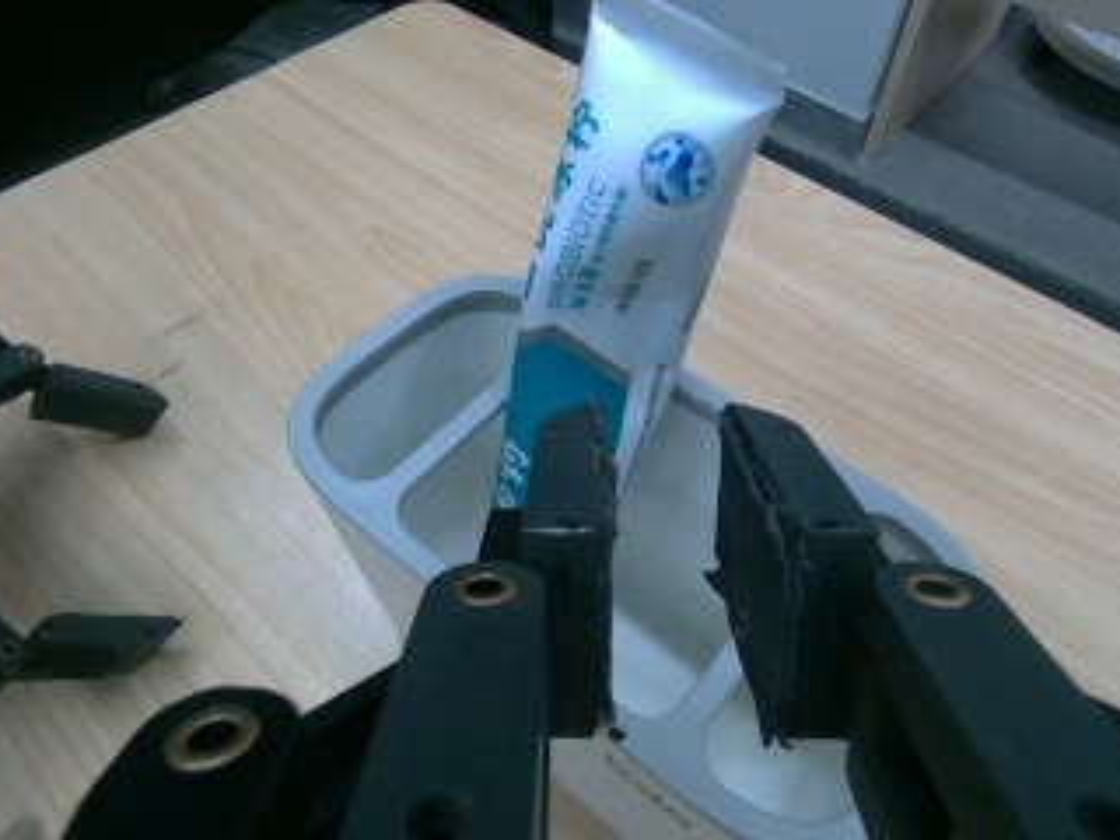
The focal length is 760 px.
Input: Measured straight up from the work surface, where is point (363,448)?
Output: It's 9.1 cm up.
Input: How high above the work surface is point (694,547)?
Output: Its height is 5.7 cm.
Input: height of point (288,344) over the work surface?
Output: Its height is 0.0 cm.
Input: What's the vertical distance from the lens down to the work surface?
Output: The camera is at 25.5 cm.
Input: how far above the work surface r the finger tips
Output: The tips are 16.0 cm up.
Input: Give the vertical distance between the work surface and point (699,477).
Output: Its height is 8.6 cm.
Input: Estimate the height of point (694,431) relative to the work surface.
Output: Its height is 10.1 cm.
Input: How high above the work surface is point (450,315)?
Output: It's 10.6 cm up.
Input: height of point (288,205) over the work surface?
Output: It's 0.0 cm up.
